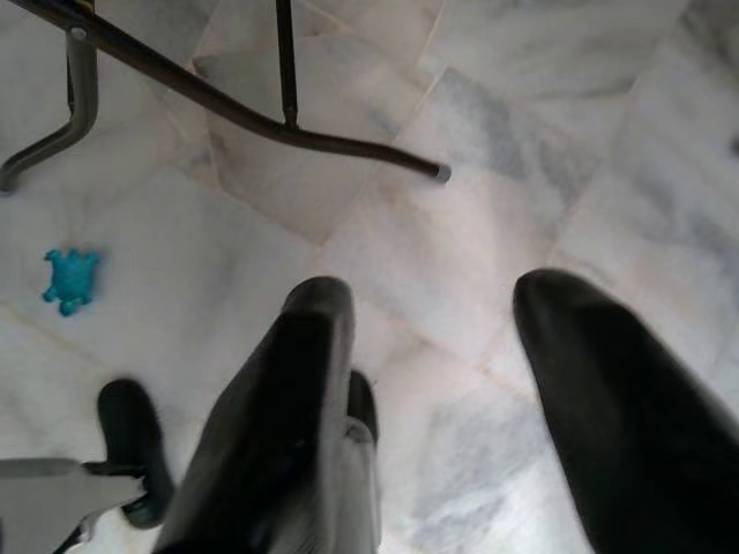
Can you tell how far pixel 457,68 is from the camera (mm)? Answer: 701 millimeters
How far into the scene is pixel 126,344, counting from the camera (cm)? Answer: 64.0 centimeters
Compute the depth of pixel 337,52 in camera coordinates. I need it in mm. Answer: 697 millimeters
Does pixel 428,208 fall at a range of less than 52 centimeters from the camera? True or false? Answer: false
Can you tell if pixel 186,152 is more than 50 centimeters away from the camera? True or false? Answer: true
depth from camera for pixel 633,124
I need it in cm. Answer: 70.6 centimeters
